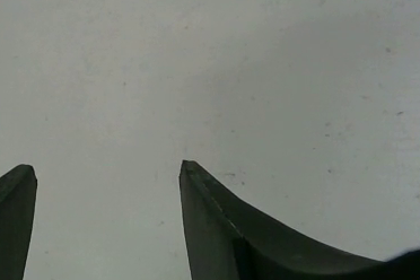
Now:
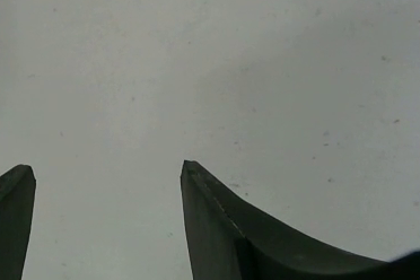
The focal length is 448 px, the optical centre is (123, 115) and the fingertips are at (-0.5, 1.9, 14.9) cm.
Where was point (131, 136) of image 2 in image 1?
[122, 122]
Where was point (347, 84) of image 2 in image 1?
[350, 74]
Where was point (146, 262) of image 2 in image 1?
[135, 251]
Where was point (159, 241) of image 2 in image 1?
[150, 230]
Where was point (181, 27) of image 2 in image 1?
[177, 12]
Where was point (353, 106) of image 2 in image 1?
[356, 97]
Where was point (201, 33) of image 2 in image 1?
[199, 19]
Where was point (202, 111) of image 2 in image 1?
[198, 98]
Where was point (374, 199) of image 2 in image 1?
[374, 191]
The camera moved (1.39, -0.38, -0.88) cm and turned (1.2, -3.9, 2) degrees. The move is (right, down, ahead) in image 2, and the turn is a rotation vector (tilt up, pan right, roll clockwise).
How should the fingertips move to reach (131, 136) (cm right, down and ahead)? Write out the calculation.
In image 1: (122, 122)
Lens distortion: small
With the camera's turn undone = (122, 122) rotated by (-1.2, 3.9, -2) degrees = (153, 131)
Shift in x = 153 − 131 = 22 px
Pixels from centre = 153 − 123 = 30 px
Depth = (focal length × move right − pixels from centre × move ahead) ÷ shift = (448 × 1.39 − 30 × (-0.88)) ÷ 22 = (622.72 − (-26.4)) ÷ 22 = 649.12 ÷ 22 = 29.5 cm
Right of the camera = (x − centre x) × depth ÷ focal length = (131 − 123) × 29.5 ÷ 448 = 0.5 cm
Down from the camera = (y − centre y) × depth ÷ focal length = (136 − 115) × 29.5 ÷ 448 = 1.4 cm
Offset = (right, down, depth) − fingertips = (0.5, 1.4, 29.5) − (-0.5, 1.9, 14.9) = (1.0, -0.5, 14.6) cm
Between the fingers? no
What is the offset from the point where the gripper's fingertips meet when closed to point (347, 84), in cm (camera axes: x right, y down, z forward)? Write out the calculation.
In image 1: (350, 74)
Lens distortion: small
With the camera's turn undone = (350, 74) rotated by (-1.2, 3.9, -2) degrees = (388, 73)
Shift in x = 388 − 347 = 41 px
Pixels from centre = 388 − 123 = 265 px
Depth = (focal length × move right − pixels from centre × move ahead) ÷ shift = (448 × 1.39 − 265 × (-0.88)) ÷ 41 = (622.72 − (-233.2)) ÷ 41 = 855.92 ÷ 41 = 20.9 cm
Right of the camera ≈ 10.6 cm
Down from the camera ≈ -1.5 cm
Offset = (right, down, depth) − fingertips = (10.6, -1.5, 20.9) − (-0.5, 1.9, 14.9) = (11.1, -3.4, 6.0) cm
Between the fingers? no
